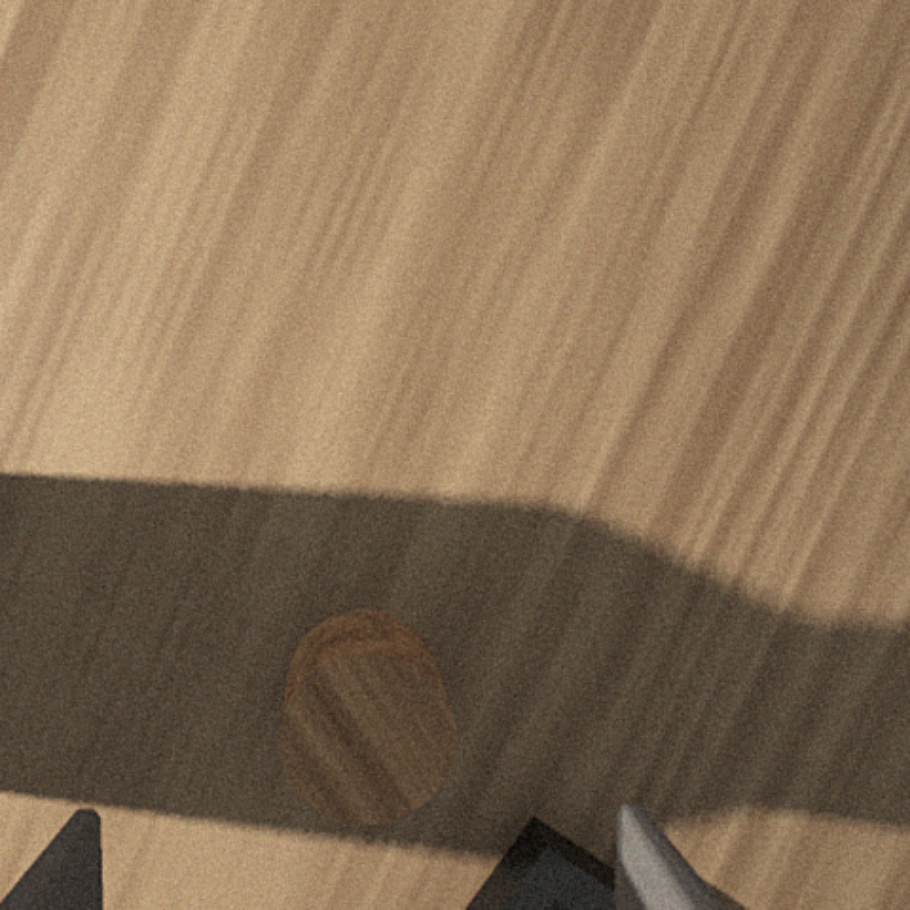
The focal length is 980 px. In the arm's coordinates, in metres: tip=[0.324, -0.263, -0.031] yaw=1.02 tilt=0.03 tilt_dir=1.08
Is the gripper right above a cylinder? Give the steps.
Cylinder: pixel (366, 719)
Going straight down, the gripper lands at: (354, 749)
Offset right in the picture ≈ 0.003 m
Offset up in the picture ≈ 0.005 m
Picture right, in the arm's axes = (cos(yaw), sin(yaw)) = (cos(1.02), sin(1.02)) = (0.523, 0.852)
Picture up, in the arm's axes = (-sin(yaw), cos(yaw)) = (-0.852, 0.523)
Move = offset right × picture right + offset up × picture up = 0.003 × (0.523, 0.852) + 0.005 × (-0.852, 0.523) = (-0.003, 0.005) m
Target = tip + move = (0.324, -0.263) + (-0.003, 0.005) = (0.321, -0.258) m
Length of the move = √((-0.003)² + 0.005²) = 0.006 m
Lined up (within 0.02 m)? 0.006 < 0.02, so yes
